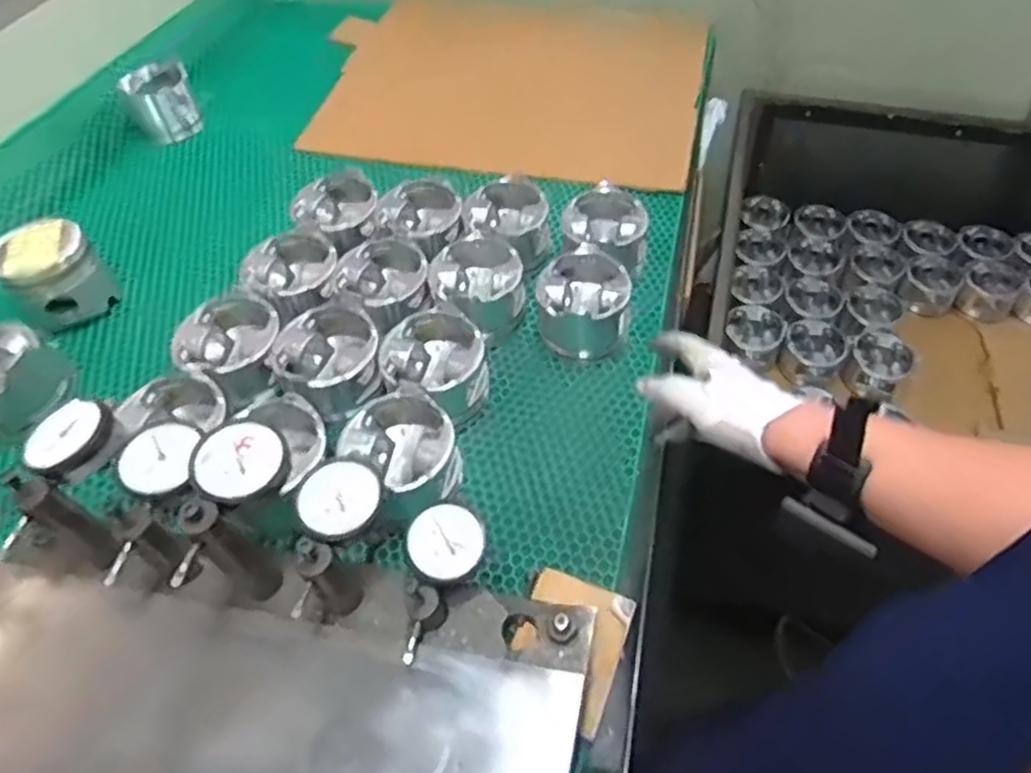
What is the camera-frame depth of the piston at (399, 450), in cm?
65.2
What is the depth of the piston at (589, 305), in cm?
77.9
